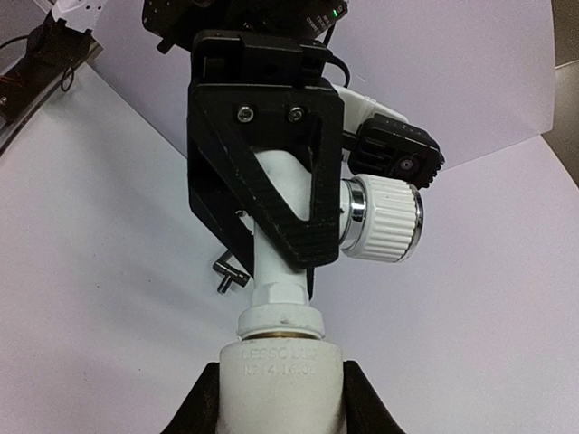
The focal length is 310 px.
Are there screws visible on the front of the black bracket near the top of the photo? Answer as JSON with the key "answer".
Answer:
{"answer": "yes"}
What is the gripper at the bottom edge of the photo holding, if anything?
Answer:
It is holding a white cylindrical fitting with raised lettering.
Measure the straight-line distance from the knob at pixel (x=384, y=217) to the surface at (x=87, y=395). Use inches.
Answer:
Estimated: 17.8 inches.
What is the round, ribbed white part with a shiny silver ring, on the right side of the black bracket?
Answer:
A knob
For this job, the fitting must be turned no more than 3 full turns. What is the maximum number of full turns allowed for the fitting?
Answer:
The fitting may be turned at most 3 full turns.
